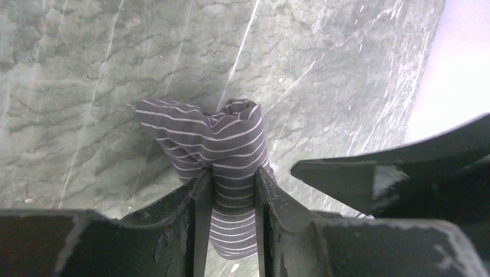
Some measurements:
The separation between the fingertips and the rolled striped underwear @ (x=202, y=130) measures 36 mm.
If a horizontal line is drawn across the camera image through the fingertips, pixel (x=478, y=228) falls below it.
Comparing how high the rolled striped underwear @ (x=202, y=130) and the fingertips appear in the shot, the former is higher.
